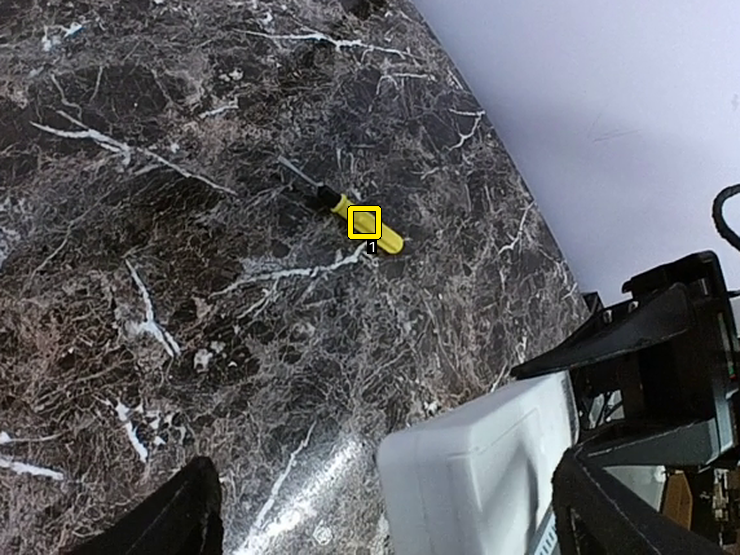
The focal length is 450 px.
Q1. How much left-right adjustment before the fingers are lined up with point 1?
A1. left by 17 mm

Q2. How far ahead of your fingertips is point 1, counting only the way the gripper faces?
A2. 318 mm

